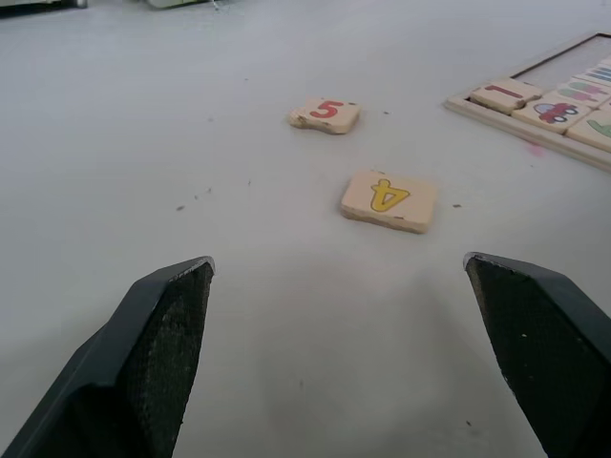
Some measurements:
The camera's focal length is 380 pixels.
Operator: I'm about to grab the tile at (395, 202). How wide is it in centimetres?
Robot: 3.5 centimetres
